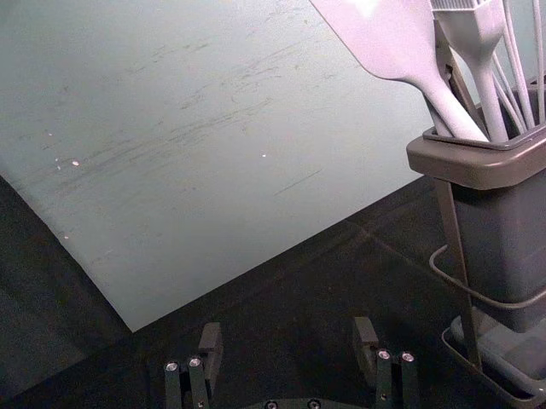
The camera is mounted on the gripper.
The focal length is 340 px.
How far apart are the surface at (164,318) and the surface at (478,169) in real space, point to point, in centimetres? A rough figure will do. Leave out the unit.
39

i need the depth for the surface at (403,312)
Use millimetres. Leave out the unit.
299

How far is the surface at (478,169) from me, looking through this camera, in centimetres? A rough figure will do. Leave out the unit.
14

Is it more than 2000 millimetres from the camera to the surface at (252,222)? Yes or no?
No.

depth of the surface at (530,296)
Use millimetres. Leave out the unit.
180

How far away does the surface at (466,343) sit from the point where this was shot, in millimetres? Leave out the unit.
232

